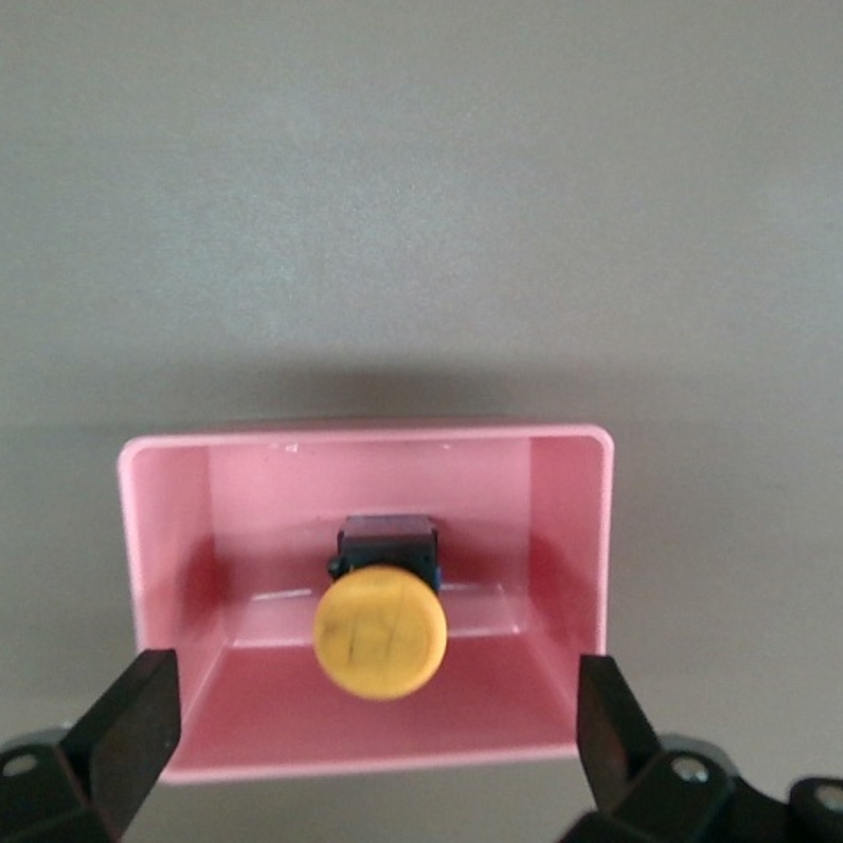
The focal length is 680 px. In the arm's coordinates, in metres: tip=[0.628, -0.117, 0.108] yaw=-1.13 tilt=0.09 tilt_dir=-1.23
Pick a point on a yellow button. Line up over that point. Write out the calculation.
Yellow button: pixel (380, 631)
Where the gripper would land: (381, 621)
Offset right in the image ~ -0.001 m
Offset up in the image ~ -0.003 m
Image right, in the arm's axes = (cos(yaw), sin(yaw)) = (cos(-1.13), sin(-1.13)) = (0.427, -0.904)
Image up, in the arm's axes = (-sin(yaw), cos(yaw)) = (0.904, 0.427)
Move = offset right * image right + offset up * image up = -0.001 * (0.427, -0.904) + (-0.003) * (0.904, 0.427) = (-0.003, 0.000) m
Goal = tip + move = (0.628, -0.117) + (-0.003, 0.000) = (0.625, -0.117) m
Length of the move = sqrt((-0.003)**2 + 0.000**2) = 0.003 m
Lined up before the move (within 0.02 m)? 0.003 < 0.02, so yes
